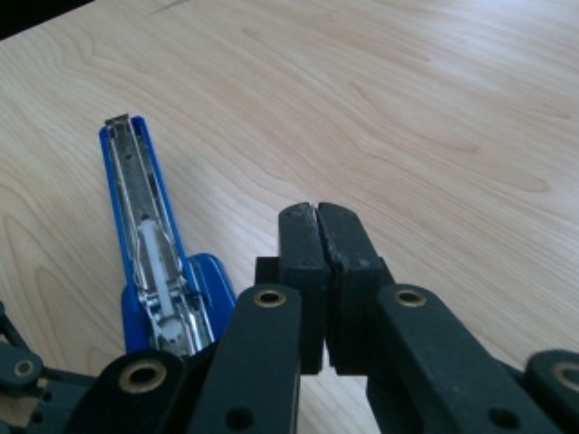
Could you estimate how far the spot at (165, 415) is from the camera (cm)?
4.8 cm
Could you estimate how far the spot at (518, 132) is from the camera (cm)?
23.6 cm
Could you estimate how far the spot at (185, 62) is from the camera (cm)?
30.6 cm
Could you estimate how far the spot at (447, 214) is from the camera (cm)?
20.5 cm
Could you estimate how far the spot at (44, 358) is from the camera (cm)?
17.4 cm
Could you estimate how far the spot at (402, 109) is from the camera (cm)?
25.6 cm
